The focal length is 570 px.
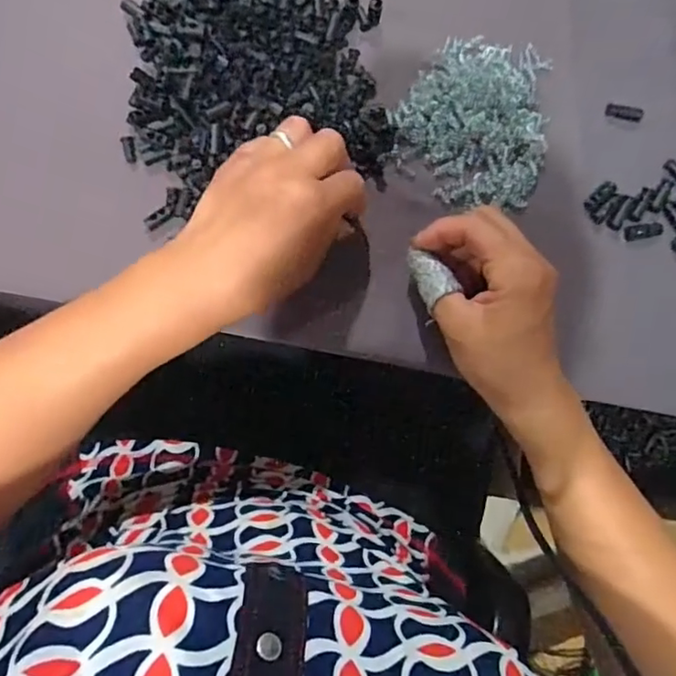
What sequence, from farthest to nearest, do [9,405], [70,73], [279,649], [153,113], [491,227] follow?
[70,73]
[153,113]
[491,227]
[9,405]
[279,649]

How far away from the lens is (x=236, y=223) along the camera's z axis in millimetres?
304

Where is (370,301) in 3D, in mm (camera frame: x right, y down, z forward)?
(22, -24, 382)

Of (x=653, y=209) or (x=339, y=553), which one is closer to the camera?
(x=339, y=553)

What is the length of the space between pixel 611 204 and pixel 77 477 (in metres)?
0.439

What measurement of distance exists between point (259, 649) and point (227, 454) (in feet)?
0.782

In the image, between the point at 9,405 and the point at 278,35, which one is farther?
the point at 278,35

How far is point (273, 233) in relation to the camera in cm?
30.3

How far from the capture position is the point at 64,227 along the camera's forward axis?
21.00 inches

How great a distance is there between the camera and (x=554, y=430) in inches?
12.80

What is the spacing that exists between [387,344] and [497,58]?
21.5 centimetres

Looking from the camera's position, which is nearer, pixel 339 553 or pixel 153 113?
pixel 339 553

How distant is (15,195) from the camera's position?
1.629 ft

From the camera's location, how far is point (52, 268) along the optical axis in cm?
53.2

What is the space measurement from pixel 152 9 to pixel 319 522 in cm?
35.9

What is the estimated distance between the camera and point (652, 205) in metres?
0.401

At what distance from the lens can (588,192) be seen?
0.398 meters

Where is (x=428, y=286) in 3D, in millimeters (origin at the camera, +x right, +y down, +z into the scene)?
(56, -32, 349)

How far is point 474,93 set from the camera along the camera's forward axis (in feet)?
1.267

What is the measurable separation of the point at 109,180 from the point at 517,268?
41.2 cm

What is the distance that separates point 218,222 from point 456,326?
15.0 cm

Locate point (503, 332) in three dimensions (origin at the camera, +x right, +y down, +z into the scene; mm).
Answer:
(95, -3, 325)

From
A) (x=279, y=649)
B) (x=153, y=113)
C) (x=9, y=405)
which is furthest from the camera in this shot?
(x=153, y=113)
